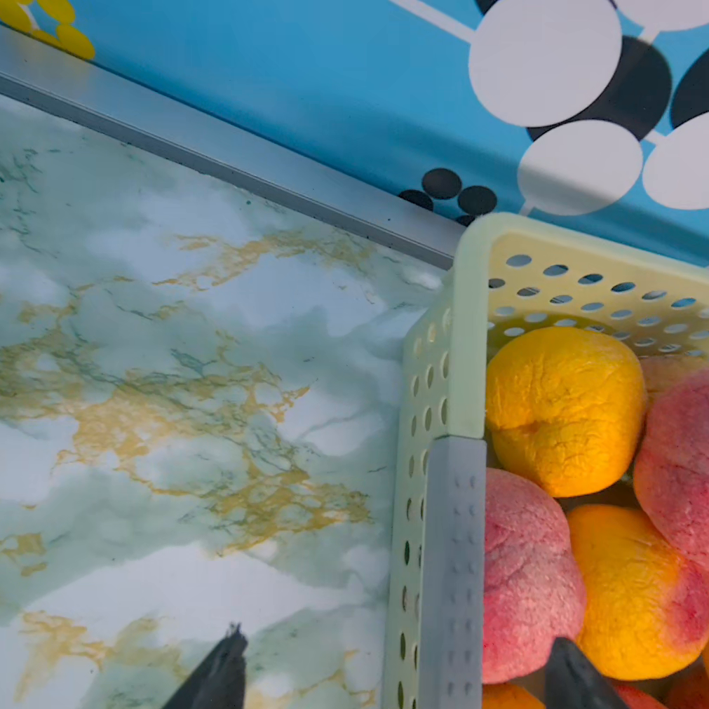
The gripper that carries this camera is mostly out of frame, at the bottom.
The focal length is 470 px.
How far does the basket seen at [531, 275] sit from the gripper fingertips in cm?
roughly 12.9 cm
